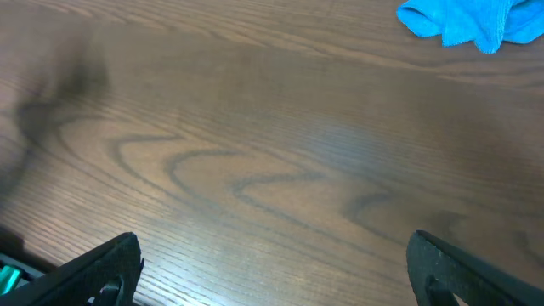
What forward distance along the approach axis separates the fingertips from the bright blue cloth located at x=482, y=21 (cm)? Tell me briefly.
Approx. 32.8 cm.
In tool terms, how much left/right and up/down until the tool tip points at the bright blue cloth (cm)? Tell me briefly.
27.8 cm right and 7.8 cm up.
